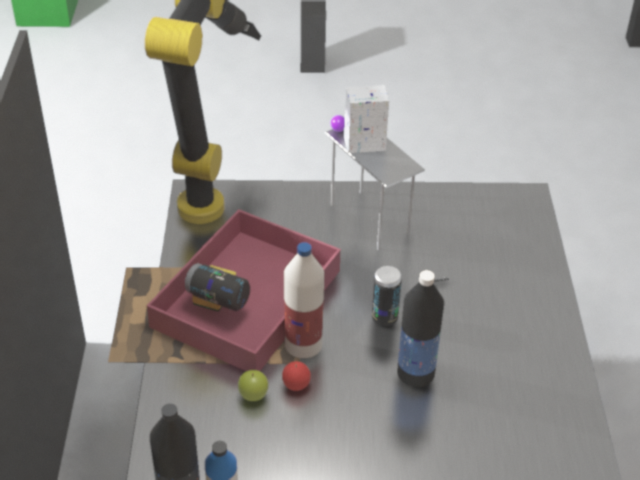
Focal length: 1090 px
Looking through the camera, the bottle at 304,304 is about 2.41 m away.
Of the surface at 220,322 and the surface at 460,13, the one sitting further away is the surface at 460,13.
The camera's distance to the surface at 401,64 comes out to 4.70 m.
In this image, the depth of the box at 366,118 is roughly 2.67 m.
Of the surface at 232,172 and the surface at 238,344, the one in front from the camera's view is the surface at 238,344.
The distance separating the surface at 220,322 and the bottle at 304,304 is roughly 0.29 m.
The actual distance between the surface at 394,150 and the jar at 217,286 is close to 0.58 m.
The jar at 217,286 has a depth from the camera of 2.54 m.
